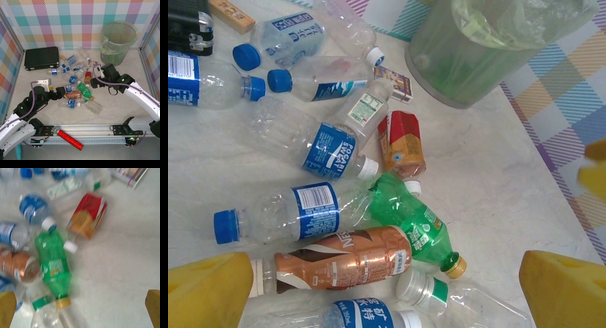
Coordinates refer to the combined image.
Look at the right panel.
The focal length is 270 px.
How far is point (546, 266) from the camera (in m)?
0.08
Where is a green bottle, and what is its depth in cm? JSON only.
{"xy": [407, 219], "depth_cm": 32.2}
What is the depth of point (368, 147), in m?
0.42
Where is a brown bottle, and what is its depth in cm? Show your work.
Position in the image: (338, 260)
Endpoints: (324, 238), (333, 289)
Size in the image = sqrt((333 - 324)^2 + (289 - 238)^2) = 52 px
True size: about 4.8 cm
Distance from the camera = focal length * true size / size in the image = 270 * 4.8 / 52 = 24.9 cm
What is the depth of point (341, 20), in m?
0.48
